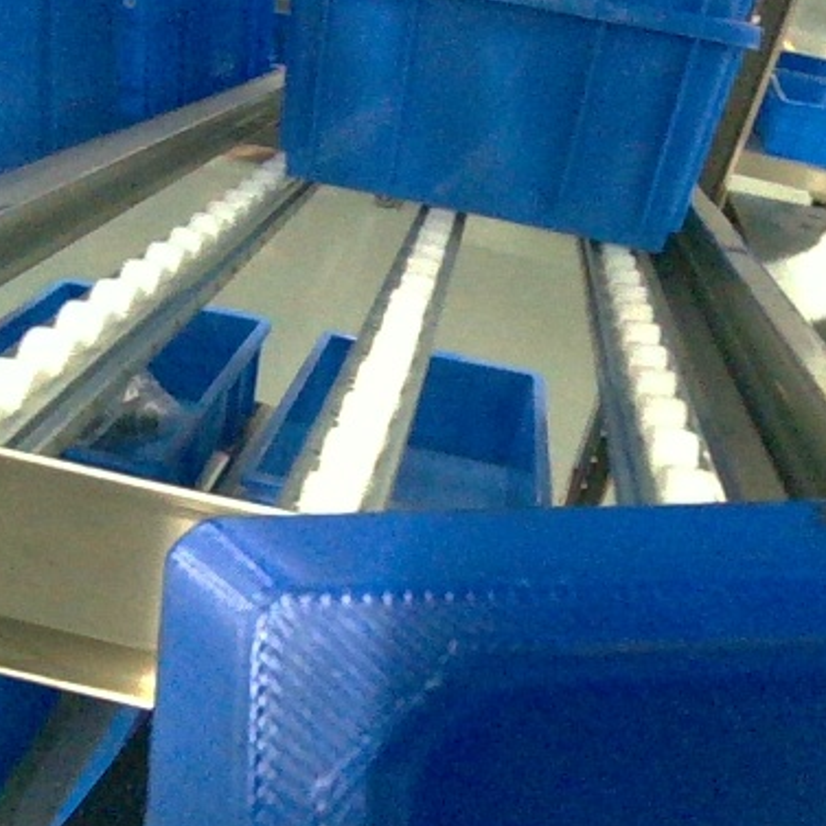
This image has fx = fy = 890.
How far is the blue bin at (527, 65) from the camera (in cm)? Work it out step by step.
Actual span ≈ 31.8 cm
Edge pixels: (289, 53), (733, 76)
Apparent span = sqrt((733 - 289)^2 + (76 - 53)^2) = 445 px
Depth = focal length * actual span / apparent span = 890 * 31.8 / 445 = 63.6 cm
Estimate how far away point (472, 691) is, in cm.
6.3
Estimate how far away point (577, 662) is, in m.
0.06
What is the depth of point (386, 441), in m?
0.38
